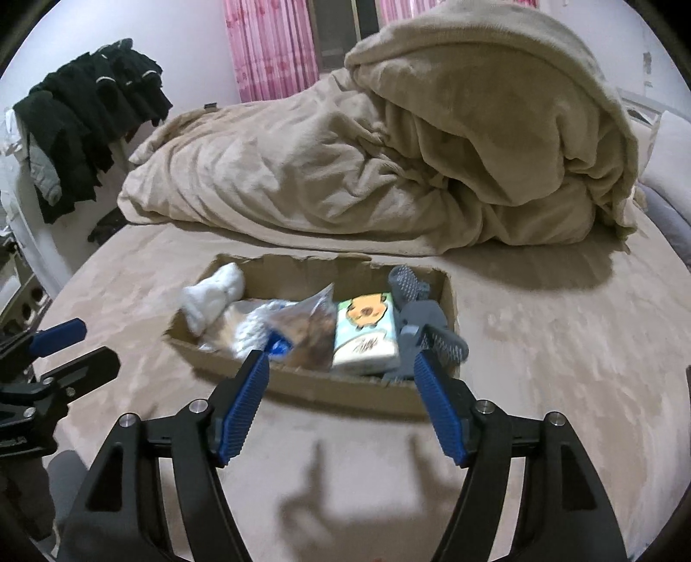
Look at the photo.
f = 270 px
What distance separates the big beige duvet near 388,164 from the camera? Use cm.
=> 32.3
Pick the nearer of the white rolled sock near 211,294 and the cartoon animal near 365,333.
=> cartoon animal
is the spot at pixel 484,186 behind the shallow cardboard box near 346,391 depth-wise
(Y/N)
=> Y
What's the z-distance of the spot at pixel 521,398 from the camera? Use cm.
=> 19.1
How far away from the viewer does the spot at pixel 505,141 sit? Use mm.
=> 206
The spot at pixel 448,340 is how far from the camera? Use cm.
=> 16.4
